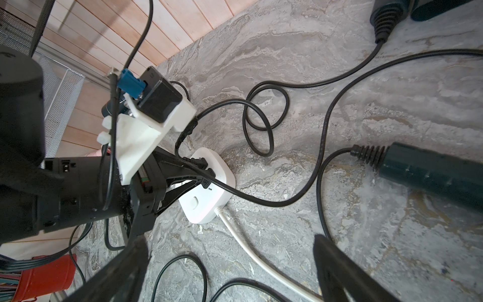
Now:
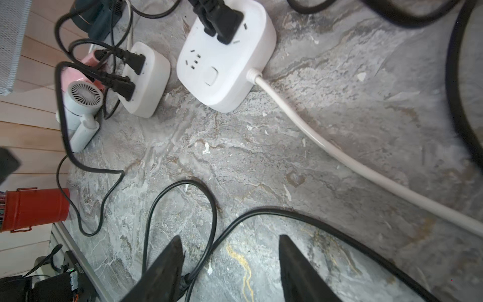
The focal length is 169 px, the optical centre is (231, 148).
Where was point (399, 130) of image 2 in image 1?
[304, 232]
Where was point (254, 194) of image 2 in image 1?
[232, 268]
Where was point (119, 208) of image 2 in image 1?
hidden
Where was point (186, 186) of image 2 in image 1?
[185, 259]
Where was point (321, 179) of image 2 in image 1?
[269, 259]
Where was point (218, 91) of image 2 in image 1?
[207, 197]
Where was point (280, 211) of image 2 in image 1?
[247, 283]
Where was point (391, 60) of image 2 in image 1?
[297, 190]
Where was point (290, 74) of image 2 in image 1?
[250, 186]
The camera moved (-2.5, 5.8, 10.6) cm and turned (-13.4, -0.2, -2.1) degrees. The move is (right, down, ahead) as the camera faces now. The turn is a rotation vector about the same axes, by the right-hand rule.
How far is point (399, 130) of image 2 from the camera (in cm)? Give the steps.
In image 1: (304, 232)
Lens distortion: small, but non-square pixels can throw off triangulation
Estimated depth ≈ 11.0 cm
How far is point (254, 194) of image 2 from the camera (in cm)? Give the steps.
In image 1: (232, 268)
Lens distortion: small, but non-square pixels can throw off triangulation
Estimated depth ≈ 16.4 cm
